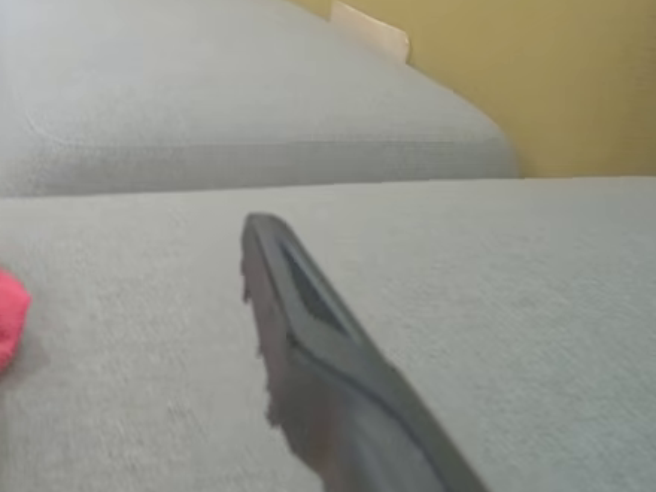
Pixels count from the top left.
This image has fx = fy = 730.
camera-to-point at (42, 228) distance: 42.0 centimeters
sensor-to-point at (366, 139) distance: 78.5 centimeters
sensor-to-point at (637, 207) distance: 61.3 centimeters
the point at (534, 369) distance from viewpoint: 38.7 centimeters
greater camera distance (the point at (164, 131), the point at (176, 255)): The point at (164, 131)
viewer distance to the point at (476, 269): 46.5 centimeters
